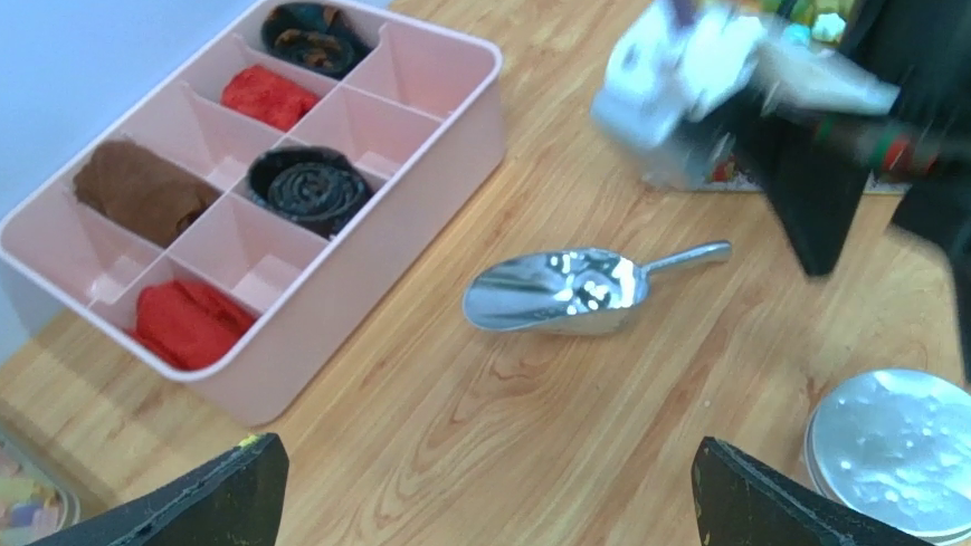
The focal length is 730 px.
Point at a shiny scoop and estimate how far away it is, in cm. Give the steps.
Position in the image: (555, 289)
Edges: (595, 248), (599, 334)
Size in pixels = √((599 - 595)² + (334 - 248)²) = 86 px
Physical size ≈ 5.3 cm
Distance = focal length × physical size / size in pixels = 730 × 5.3 / 86 = 45.0 cm
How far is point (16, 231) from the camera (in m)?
0.495
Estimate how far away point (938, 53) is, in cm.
22.3
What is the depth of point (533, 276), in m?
0.423
